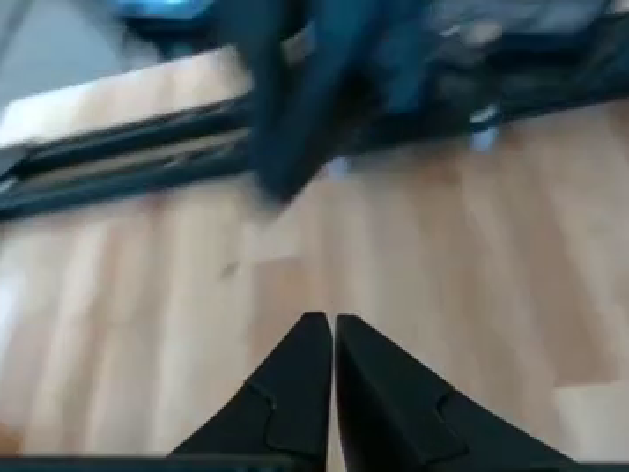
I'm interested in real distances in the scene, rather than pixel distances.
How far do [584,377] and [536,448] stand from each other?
10.46 inches

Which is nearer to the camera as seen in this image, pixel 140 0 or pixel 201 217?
pixel 140 0

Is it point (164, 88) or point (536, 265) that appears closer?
point (536, 265)

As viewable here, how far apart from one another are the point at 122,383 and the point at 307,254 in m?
0.14

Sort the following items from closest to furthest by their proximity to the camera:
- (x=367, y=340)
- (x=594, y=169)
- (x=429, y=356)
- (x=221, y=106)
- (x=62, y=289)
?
1. (x=367, y=340)
2. (x=429, y=356)
3. (x=594, y=169)
4. (x=62, y=289)
5. (x=221, y=106)

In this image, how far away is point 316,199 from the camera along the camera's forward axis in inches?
16.26

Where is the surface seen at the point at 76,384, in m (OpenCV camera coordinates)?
(-0.154, 0.096, 0.357)

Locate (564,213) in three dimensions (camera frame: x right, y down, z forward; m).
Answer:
(0.154, -0.013, 0.362)

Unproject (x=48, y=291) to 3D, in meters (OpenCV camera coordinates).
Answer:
(-0.200, 0.042, 0.414)

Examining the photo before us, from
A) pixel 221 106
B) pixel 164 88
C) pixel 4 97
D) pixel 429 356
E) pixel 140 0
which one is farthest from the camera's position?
pixel 4 97

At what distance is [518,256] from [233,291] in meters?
0.18

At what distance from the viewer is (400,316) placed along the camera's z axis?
0.34 metres

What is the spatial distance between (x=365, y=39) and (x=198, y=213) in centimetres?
28.3

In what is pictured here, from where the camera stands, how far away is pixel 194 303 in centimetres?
37.8

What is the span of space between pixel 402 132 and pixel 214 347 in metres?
0.20

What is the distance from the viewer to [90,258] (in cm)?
42.6

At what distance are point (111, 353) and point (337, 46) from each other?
278 mm

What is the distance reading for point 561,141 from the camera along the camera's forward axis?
399 millimetres

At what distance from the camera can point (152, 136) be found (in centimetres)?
47.6

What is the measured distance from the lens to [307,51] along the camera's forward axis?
175 millimetres

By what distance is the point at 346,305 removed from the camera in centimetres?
35.3

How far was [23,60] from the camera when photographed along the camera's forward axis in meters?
2.47

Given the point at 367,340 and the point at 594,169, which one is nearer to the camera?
the point at 367,340
